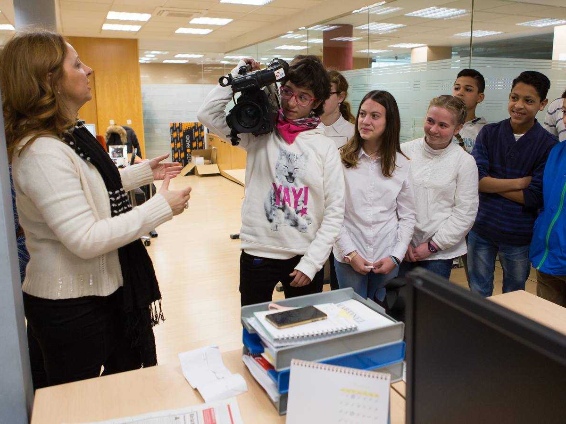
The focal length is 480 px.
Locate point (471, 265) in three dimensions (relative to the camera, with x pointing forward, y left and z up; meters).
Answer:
(2.57, -1.03, -0.29)

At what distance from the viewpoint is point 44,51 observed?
1.25 meters

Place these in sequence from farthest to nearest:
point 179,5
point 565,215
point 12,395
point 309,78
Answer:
point 179,5
point 565,215
point 309,78
point 12,395

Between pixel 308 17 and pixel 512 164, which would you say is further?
pixel 308 17

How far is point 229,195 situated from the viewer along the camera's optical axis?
780 centimetres

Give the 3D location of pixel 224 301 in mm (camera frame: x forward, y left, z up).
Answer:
(3400, 408, -633)

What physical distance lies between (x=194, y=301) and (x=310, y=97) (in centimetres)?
215

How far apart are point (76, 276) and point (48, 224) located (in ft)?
0.58

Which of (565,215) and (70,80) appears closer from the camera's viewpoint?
(70,80)

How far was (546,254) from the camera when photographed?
6.88 ft

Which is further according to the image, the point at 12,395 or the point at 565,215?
the point at 565,215

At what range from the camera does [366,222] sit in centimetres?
202

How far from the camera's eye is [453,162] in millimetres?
2164

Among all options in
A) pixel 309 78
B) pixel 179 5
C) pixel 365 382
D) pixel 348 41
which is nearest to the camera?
pixel 365 382

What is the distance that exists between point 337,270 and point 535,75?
1.40 metres

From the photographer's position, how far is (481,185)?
7.87 feet

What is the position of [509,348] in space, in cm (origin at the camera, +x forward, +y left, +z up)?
(53, -25, -15)

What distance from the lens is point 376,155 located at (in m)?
2.04

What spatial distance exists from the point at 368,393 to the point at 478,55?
338 centimetres

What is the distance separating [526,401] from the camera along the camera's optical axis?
524 mm

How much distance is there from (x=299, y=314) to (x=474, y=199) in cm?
131

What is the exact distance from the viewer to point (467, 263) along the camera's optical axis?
265 centimetres

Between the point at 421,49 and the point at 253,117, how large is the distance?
117 inches
